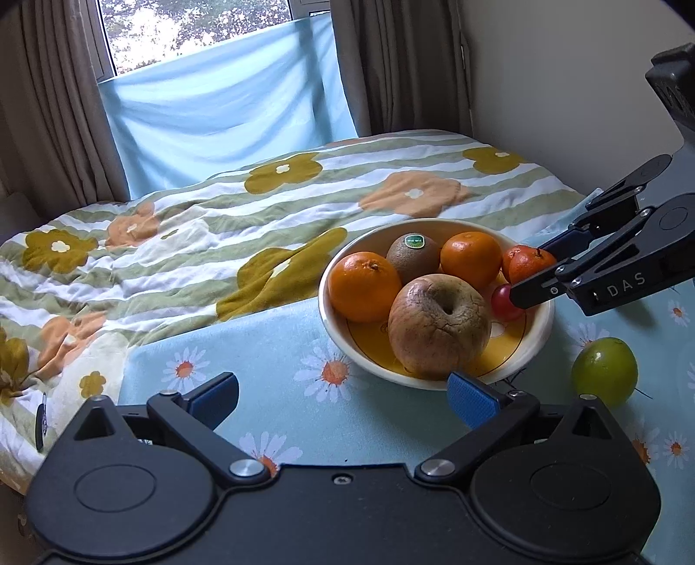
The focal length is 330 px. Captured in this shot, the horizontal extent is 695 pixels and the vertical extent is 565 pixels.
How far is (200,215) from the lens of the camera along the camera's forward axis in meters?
0.90

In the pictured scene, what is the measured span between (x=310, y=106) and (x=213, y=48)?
1.804 feet

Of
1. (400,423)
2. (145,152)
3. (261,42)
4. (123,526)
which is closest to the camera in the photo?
(123,526)

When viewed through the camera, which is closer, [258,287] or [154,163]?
[258,287]

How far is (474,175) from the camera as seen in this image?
85.3 cm

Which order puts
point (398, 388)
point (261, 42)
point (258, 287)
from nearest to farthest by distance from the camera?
point (398, 388) < point (258, 287) < point (261, 42)

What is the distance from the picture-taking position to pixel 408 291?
21.0 cm

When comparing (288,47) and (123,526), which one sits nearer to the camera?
(123,526)

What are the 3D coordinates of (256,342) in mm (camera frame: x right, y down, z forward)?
(-79, 38, 290)

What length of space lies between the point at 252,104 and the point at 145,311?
1073mm

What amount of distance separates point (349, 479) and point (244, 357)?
9.33 inches

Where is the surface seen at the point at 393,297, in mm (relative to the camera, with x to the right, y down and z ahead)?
(40, -3, 258)

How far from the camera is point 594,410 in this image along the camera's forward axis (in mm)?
73

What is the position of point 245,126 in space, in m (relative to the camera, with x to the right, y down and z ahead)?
(-0.444, -0.800, 1.280)

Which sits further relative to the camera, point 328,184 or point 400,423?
point 328,184

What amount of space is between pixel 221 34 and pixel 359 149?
0.88 metres

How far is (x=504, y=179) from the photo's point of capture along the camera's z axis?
0.79 metres

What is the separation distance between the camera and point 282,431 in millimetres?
224

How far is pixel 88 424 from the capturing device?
6.9 centimetres

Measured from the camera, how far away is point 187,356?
0.29m

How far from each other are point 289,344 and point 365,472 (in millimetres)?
227

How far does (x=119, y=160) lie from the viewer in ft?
3.76

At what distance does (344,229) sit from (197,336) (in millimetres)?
448
